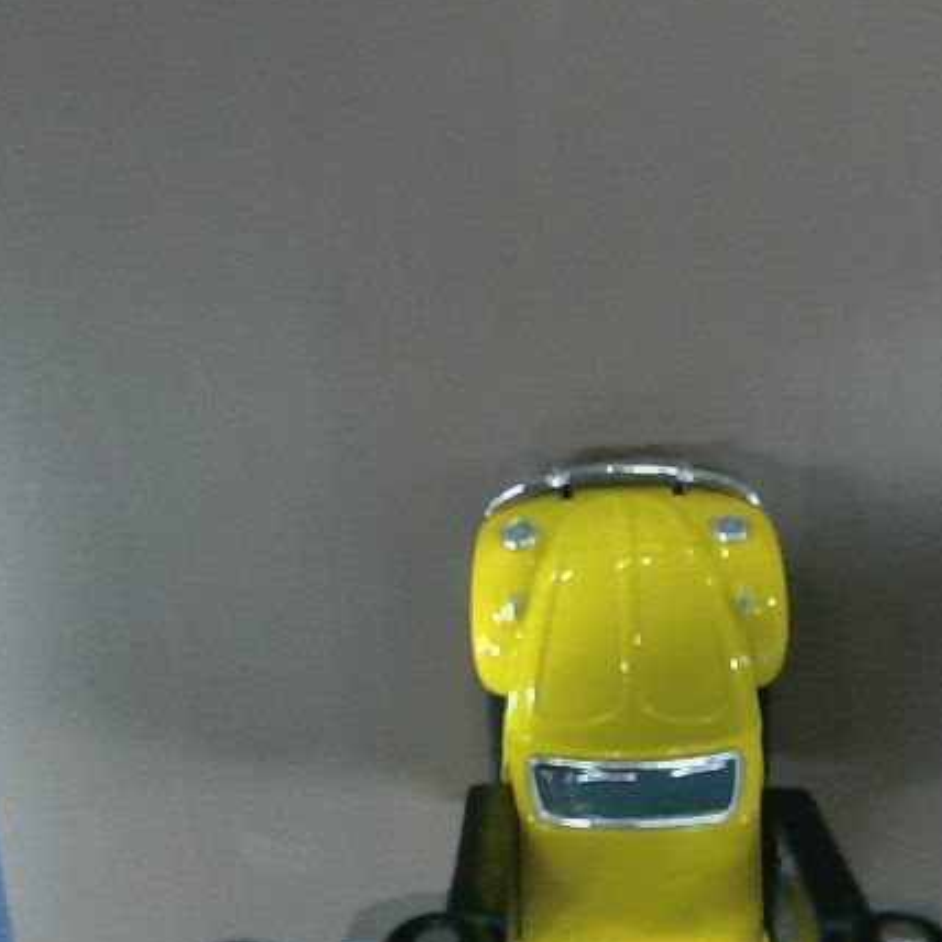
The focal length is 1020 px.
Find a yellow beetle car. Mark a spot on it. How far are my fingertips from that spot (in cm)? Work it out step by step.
Where the fingertips would meet: pixel (637, 849), depth ~ 16.0 cm
Yellow beetle car: pixel (628, 599), depth ~ 14.5 cm
Forward = object depth - fingertip depth = 14.5 - 16.0 = -1.5 cm
Right of the fingertips ~ -0.3 cm
Down from the fingertips ~ -4.1 cm
Total distance = sqrt(forward**2 + right**2 + down**2) = sqrt((-1.5)**2 + (-0.3)**2 + (-4.1)**2) = 4.4 cm
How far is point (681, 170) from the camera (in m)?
0.157
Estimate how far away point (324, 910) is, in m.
0.181
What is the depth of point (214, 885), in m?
0.181
